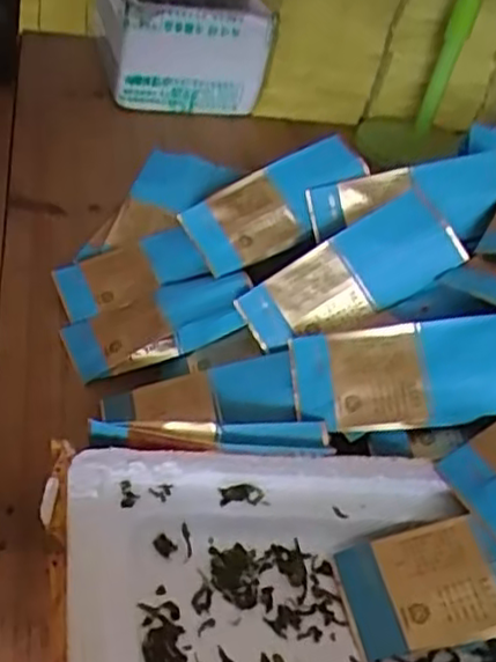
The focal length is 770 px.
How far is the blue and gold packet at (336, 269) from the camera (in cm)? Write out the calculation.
Opposite edges: (256, 339), (446, 220)
Physical span ≈ 13.6 cm
Span in the image = √((446 − 256)² + (339 − 220)²) = 224 px
Depth = focal length × physical span ÷ span in the image = 770 × 13.6 ÷ 224 = 46.8 cm
